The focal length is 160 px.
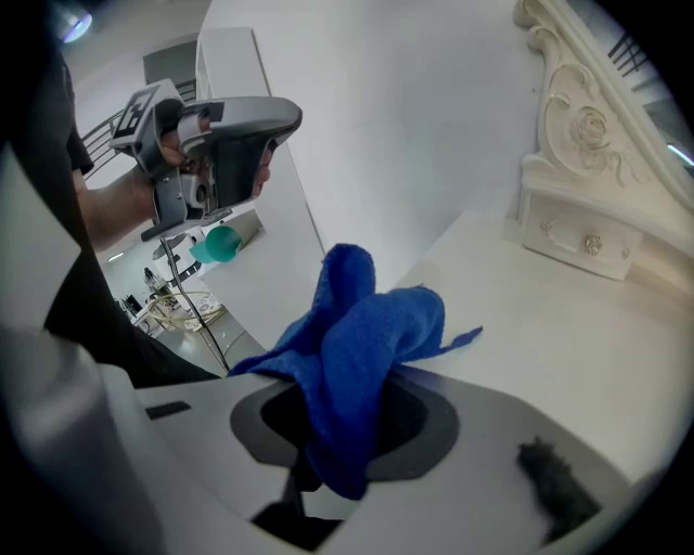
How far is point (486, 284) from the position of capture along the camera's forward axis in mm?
142

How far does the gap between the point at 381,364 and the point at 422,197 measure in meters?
0.424

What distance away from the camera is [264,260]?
2.373 feet

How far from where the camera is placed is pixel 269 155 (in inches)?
5.47

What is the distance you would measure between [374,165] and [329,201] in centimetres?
28.9

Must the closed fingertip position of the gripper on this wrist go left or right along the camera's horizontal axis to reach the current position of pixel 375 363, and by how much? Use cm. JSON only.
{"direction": "right", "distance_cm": 2.0}

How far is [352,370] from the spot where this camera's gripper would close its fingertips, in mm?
40

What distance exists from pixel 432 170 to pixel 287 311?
89.5 cm

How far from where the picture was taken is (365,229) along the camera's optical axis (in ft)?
1.942

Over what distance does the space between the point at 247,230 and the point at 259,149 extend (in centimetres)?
65.8

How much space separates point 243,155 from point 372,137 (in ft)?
1.280

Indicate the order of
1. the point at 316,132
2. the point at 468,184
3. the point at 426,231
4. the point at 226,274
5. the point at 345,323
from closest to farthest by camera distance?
the point at 345,323 < the point at 468,184 < the point at 426,231 < the point at 316,132 < the point at 226,274

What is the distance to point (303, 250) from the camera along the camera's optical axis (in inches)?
33.36

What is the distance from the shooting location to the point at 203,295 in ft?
3.532

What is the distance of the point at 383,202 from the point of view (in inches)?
18.37

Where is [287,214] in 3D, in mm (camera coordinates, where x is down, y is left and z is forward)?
(-320, 298, 735)

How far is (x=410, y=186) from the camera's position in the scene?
1.237 feet

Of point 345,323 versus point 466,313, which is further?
point 466,313

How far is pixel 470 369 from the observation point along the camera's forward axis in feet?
0.296

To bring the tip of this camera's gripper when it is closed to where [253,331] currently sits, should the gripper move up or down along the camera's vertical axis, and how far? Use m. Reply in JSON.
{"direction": "down", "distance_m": 0.221}

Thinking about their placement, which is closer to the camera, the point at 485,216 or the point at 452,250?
the point at 452,250

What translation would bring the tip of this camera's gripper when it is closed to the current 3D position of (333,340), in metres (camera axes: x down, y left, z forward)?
(-0.023, 0.001, -0.029)

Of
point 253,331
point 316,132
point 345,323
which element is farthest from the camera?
point 253,331

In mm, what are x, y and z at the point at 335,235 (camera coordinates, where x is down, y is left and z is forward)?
(-212, 65, 768)

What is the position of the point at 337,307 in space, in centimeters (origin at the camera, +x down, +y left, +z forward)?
(1.7, 0.7, 9.7)

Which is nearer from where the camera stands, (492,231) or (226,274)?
(492,231)

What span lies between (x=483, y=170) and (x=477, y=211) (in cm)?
8.9
